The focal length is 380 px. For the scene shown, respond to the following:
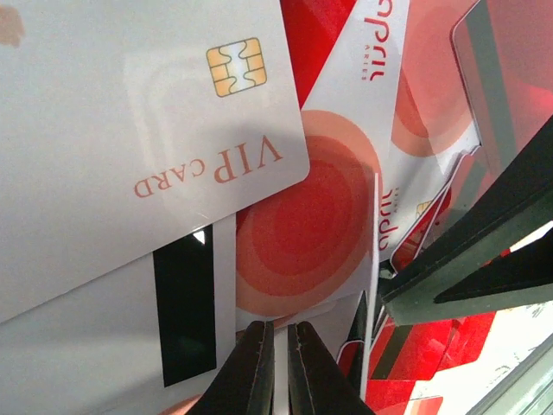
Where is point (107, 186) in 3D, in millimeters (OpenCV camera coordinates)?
(-29, -4, 63)

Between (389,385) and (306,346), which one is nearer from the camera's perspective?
(306,346)

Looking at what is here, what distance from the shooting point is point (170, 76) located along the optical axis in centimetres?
6.3

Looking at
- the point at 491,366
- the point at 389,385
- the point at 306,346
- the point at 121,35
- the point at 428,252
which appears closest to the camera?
the point at 121,35

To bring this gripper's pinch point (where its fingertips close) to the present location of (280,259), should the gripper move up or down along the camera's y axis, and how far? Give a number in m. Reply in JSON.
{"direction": "up", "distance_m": 0.021}

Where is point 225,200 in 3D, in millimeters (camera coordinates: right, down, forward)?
(-10, -2, 77)

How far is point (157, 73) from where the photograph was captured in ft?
0.202

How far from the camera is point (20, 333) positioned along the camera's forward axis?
6.2cm

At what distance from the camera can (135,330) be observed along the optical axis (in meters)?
0.075

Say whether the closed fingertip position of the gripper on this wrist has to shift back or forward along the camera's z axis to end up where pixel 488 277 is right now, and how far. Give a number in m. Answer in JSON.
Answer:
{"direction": "forward", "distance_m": 0.018}

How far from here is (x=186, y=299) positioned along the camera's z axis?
3.13 inches

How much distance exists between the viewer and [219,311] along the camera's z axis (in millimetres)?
86

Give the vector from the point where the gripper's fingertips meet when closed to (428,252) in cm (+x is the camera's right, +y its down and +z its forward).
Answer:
(4.0, -2.2, 0.8)

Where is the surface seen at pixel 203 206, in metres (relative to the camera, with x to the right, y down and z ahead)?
(-0.015, 0.000, 0.075)

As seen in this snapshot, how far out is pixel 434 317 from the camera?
0.114 metres

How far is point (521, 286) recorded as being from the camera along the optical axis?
0.360ft

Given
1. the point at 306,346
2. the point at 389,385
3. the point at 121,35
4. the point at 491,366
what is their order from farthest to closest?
1. the point at 491,366
2. the point at 389,385
3. the point at 306,346
4. the point at 121,35

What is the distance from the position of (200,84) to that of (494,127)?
0.362 ft

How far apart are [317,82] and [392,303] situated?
0.066 metres

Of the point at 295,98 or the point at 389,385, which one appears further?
the point at 389,385

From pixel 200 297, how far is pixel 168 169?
3.0 cm

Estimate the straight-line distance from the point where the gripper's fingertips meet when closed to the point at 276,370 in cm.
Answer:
1.3

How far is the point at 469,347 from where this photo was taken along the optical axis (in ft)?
0.568

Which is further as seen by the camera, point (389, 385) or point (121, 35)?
point (389, 385)

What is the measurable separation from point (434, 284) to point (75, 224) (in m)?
0.090

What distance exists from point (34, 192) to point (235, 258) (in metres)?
0.041
